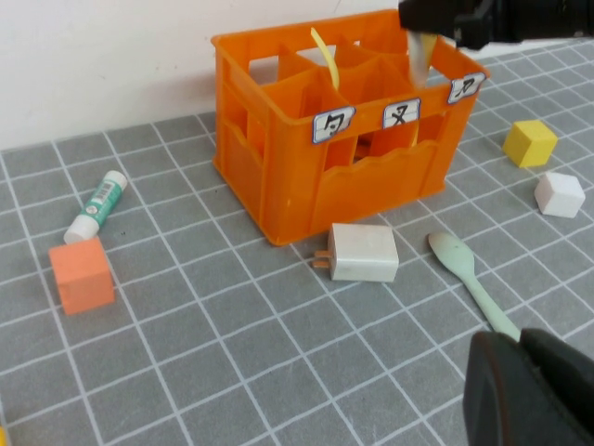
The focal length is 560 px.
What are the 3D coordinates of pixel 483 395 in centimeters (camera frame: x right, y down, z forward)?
(3.4, 2.9, 10.1)

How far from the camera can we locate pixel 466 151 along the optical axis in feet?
2.081

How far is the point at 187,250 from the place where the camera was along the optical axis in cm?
48.4

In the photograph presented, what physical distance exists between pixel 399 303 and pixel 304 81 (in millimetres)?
207

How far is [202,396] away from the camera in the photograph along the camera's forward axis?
389mm

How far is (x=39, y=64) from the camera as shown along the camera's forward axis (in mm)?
524

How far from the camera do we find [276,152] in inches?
17.27

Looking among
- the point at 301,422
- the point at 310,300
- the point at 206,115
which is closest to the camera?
the point at 301,422

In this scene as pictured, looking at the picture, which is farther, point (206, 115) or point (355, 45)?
point (206, 115)

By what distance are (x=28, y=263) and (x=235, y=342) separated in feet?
0.599

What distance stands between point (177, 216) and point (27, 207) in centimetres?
13.0

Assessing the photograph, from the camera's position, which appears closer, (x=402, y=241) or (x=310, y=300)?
(x=310, y=300)

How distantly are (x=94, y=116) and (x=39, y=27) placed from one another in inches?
4.13

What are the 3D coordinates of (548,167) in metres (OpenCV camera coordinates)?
(0.284, -0.070, 0.629)

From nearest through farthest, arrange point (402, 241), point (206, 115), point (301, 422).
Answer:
1. point (301, 422)
2. point (402, 241)
3. point (206, 115)

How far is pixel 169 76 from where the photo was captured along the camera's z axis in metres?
0.590

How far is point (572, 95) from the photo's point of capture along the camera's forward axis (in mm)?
757

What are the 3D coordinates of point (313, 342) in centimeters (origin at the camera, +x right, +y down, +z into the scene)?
(1.5, 8.6, 43.0)

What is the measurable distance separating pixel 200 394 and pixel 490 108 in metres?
0.521

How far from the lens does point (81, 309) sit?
0.427 m

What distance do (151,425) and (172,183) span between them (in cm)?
24.6

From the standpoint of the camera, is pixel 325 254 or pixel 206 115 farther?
pixel 206 115

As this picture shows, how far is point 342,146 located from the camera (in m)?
0.463
